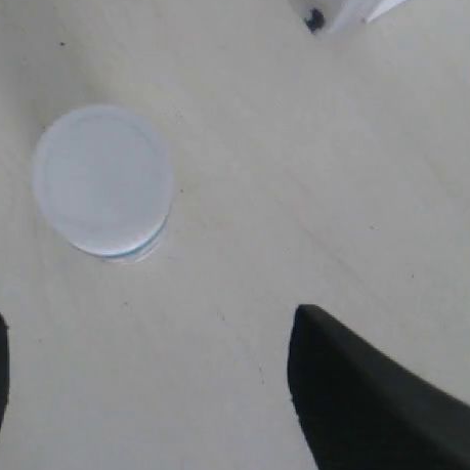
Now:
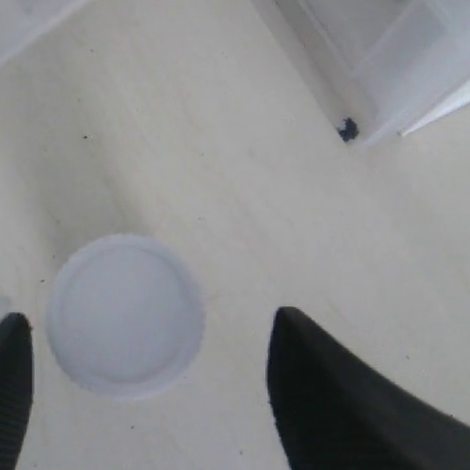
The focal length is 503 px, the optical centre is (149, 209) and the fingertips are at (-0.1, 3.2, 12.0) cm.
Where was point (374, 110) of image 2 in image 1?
out of view
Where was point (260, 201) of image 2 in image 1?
[232, 95]
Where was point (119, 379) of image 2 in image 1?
[101, 229]
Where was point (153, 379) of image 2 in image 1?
[131, 228]
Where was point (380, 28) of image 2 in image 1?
out of view
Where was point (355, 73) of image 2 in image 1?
out of view
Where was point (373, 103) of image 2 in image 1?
out of view
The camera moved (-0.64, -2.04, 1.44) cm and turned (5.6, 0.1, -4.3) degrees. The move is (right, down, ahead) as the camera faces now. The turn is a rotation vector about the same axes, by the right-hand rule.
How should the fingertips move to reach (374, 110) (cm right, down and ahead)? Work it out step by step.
Same point in image 1: out of view, so can't triangulate
Estimated depth: about 19.8 cm
Right of the camera: about 8.7 cm
Down from the camera: about -3.9 cm
Offset = (right, down, depth) - fingertips = (8.7, -3.9, 19.8) - (-0.1, 3.2, 12.0) = (8.8, -7.1, 7.8) cm
Between the fingers? no
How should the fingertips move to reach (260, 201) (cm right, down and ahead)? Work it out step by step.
Same point in image 1: (232, 95)
Lens distortion: small
Without the rotation = (232, 95) rotated by (-5.6, -0.1, 4.3) degrees = (236, 152)
Shift in y = 152 - 201 = -49 px
Pixels from centre = 152 - 209 = -57 px
Depth = (focal length * move down - pixels from centre * move ahead) / shift = (503 * (-2.04) - (-57) * 1.44) / (-49) = (-1026.12 - (-82.08)) / (-49) = -944.04 / (-49) = 19.3 cm
Right of the camera = (x - centre x) * depth / focal length = (260 - 149) * 19.3 / 503 = 4.3 cm
Down from the camera = (y - centre y) * depth / focal length = (201 - 209) * 19.3 / 503 = -0.3 cm
Offset = (right, down, depth) - fingertips = (4.3, -0.3, 19.3) - (-0.1, 3.2, 12.0) = (4.4, -3.5, 7.3) cm
Between the fingers? no
